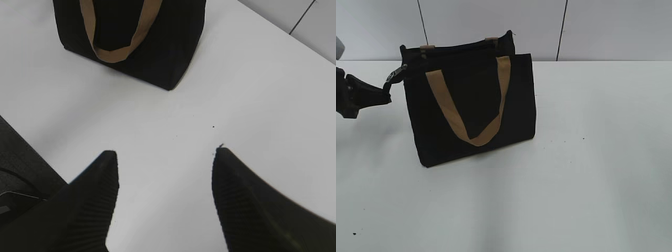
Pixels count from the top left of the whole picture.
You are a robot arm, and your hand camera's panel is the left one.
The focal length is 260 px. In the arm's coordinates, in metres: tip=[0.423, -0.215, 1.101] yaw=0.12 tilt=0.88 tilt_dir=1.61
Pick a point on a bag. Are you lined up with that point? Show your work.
Bag: at (158, 47)
Going straight down, the gripper lands at: (144, 221)
Gap right in the picture: about 0.014 m
Gap up in the picture: about 0.273 m
Picture right, in the arm's axes = (cos(yaw), sin(yaw)) = (cos(0.12), sin(0.12)) = (0.993, 0.120)
Picture up, in the arm's axes = (-sin(yaw), cos(yaw)) = (-0.120, 0.993)
Move = gap right * picture right + gap up * picture up = 0.014 * (0.993, 0.120) + 0.273 * (-0.120, 0.993) = (-0.019, 0.273) m
New position = tip + move = (0.423, -0.215) + (-0.019, 0.273) = (0.404, 0.058) m
Distance to move = sqrt((-0.019)^2 + 0.273^2) = 0.274 m
Lined up (within 0.02 m)? 0.274 >= 0.02, so no
